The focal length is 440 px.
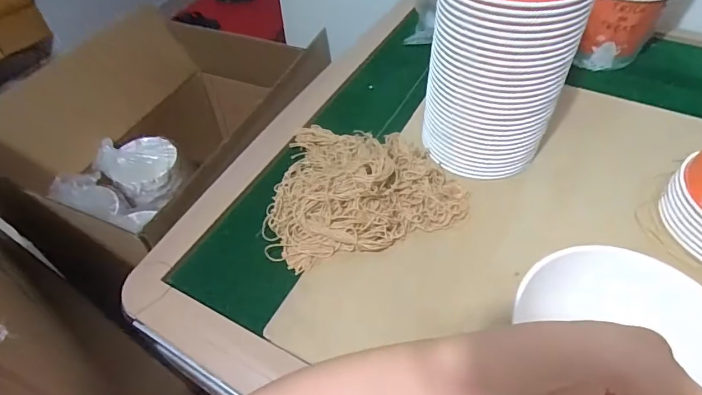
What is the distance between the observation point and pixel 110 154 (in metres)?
1.070

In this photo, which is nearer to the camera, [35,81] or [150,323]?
[150,323]

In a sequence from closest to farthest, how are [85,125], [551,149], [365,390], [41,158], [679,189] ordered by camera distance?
[365,390]
[679,189]
[551,149]
[41,158]
[85,125]

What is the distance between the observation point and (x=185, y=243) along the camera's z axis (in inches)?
20.99

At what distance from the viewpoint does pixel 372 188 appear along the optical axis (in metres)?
0.523

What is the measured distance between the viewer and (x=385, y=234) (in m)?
0.518

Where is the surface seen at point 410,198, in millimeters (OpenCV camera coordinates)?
(75, 1, 551)

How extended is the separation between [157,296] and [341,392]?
0.341 metres

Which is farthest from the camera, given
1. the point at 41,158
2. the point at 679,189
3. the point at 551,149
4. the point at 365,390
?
the point at 41,158

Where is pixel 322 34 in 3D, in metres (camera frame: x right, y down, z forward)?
(-0.067, -0.384, 1.031)

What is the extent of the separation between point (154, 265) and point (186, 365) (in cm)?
12.1

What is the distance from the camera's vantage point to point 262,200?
0.576 metres

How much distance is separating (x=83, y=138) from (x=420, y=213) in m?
1.139

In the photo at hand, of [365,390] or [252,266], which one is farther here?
[252,266]

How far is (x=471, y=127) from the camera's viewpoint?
1.880 feet

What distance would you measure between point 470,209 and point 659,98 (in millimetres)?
452

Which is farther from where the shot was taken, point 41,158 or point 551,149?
point 41,158

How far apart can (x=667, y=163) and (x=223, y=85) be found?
3.965ft

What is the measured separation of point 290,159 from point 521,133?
0.315 meters

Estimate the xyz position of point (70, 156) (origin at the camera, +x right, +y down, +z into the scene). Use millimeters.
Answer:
(-777, -112, 1210)

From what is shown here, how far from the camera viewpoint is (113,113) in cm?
138.0

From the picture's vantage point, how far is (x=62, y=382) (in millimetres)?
488

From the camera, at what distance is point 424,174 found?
54.3 cm
